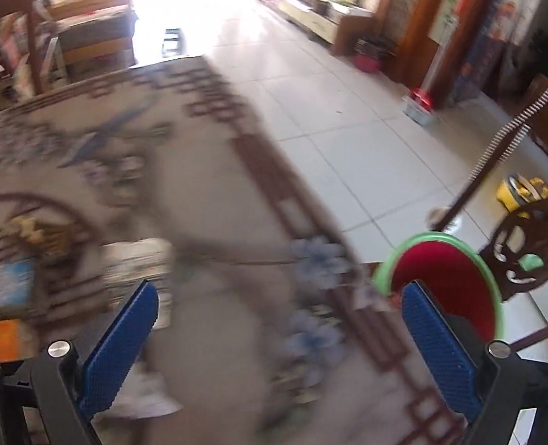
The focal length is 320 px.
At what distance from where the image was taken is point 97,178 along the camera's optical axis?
1.190 ft

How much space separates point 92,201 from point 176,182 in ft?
0.362

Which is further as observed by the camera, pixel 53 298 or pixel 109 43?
pixel 109 43

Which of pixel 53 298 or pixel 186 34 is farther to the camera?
pixel 186 34

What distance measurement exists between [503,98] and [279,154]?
3.441 m

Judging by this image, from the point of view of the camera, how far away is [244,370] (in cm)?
26.7

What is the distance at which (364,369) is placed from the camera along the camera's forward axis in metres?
0.278

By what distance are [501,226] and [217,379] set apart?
1.917 ft

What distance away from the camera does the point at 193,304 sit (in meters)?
0.296

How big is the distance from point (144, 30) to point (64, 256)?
106.02 inches

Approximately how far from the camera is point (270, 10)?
2794 millimetres

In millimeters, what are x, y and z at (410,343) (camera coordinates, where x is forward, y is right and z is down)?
(298, 143, 130)

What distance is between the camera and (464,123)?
2.042m

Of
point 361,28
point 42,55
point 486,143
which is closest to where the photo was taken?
point 42,55

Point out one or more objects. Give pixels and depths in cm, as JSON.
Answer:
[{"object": "crumpled wrapper", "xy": [136, 258], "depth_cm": 25.8}, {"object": "yellow container", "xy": [520, 193], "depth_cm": 142.5}, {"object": "patterned table", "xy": [229, 170], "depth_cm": 40.0}]

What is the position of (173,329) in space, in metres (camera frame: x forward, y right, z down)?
(0.278, -0.094, 0.102)

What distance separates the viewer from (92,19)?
1.464m

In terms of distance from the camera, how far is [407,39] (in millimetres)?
1905
